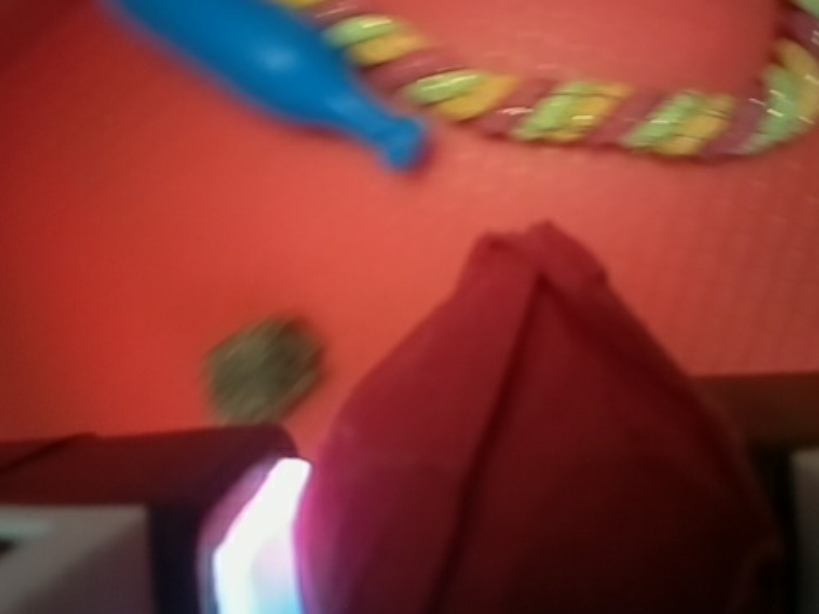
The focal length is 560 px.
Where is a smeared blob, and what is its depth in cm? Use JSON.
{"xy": [264, 366], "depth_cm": 16.6}
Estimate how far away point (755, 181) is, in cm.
16.4
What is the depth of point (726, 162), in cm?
16.5
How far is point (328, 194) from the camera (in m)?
0.183
